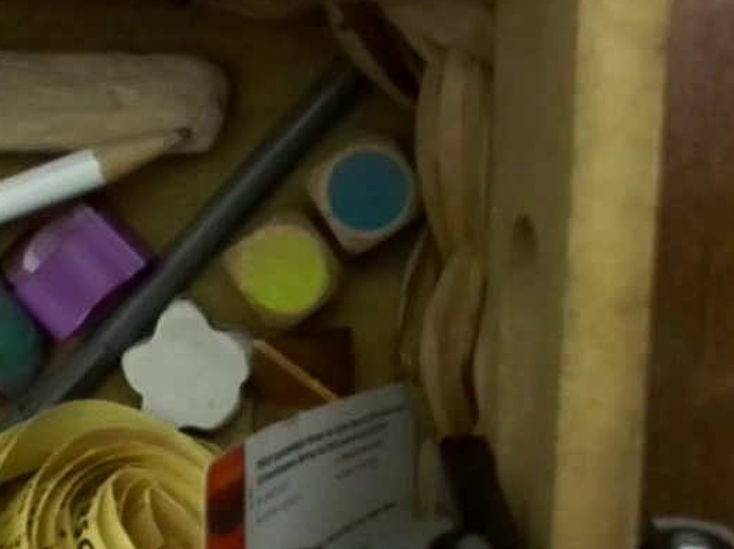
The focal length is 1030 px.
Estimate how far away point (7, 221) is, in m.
0.21
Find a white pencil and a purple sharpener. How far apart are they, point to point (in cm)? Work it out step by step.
White pencil: pixel (79, 172), depth ≈ 20.8 cm
Purple sharpener: pixel (79, 256), depth ≈ 21.1 cm
Difference in the image plane ≈ 1.7 cm
Depth difference = 21.1 - 20.8 = 0.3 cm
Distance = sqrt(difference in the image plane^2 + depth difference^2) = sqrt(1.7^2 + 0.3^2) = 1.7 cm
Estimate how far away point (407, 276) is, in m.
0.22
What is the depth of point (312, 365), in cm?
22.1
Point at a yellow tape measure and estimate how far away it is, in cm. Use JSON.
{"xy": [72, 507], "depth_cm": 19.7}
